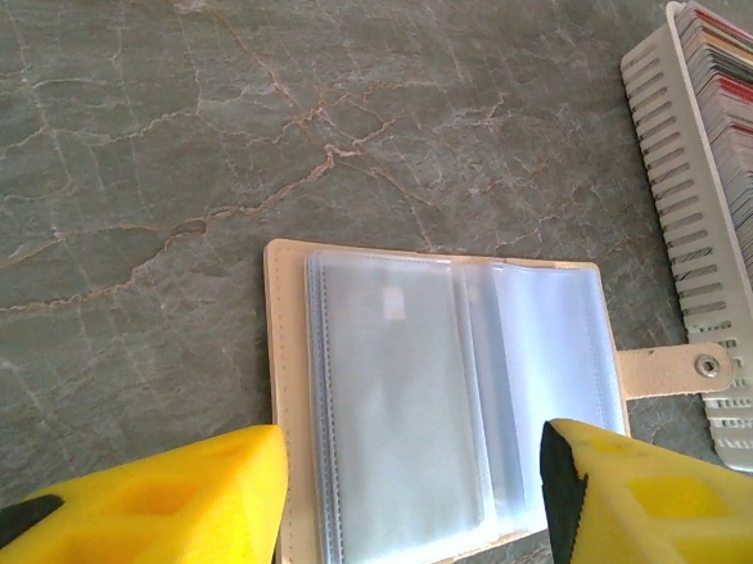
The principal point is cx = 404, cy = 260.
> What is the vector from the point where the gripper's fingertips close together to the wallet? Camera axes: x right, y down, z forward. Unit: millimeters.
(5, 1, 74)
